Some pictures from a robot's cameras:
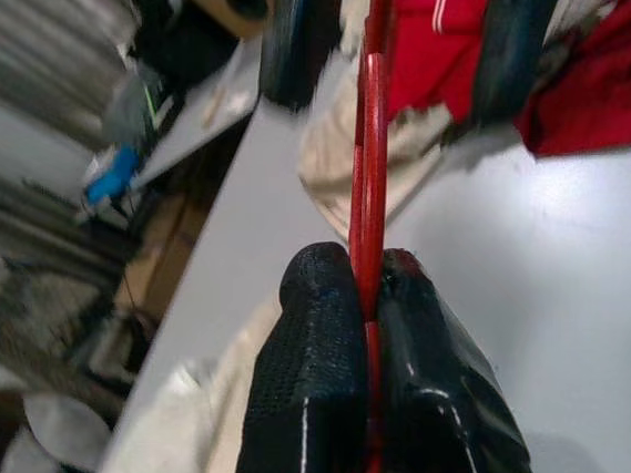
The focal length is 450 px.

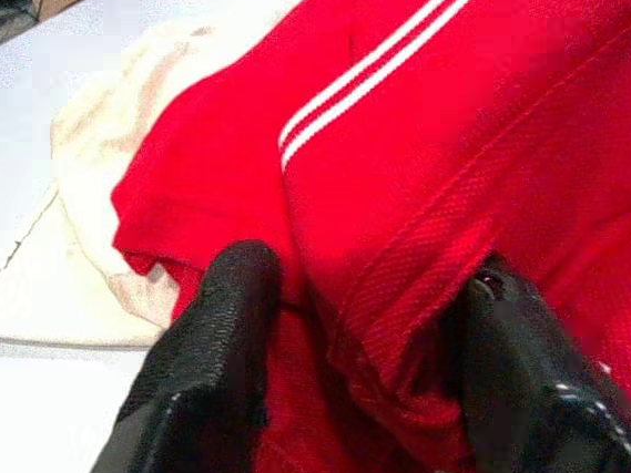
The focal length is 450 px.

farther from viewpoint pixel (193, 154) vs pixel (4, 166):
Pixel (4, 166)
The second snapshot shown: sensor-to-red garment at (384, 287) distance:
2.8 inches
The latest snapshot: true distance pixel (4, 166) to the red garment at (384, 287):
13.8 inches
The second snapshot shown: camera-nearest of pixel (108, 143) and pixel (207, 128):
Pixel (207, 128)
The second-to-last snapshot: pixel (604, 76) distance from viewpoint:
11.8 inches
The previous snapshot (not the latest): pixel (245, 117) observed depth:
36.2 inches
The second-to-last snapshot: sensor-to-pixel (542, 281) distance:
11.2 inches
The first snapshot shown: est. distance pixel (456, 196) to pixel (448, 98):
3.3 inches
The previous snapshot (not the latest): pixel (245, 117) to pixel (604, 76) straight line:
28.3 inches
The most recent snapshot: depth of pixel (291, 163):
3.9 inches
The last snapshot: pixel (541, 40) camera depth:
3.0 inches
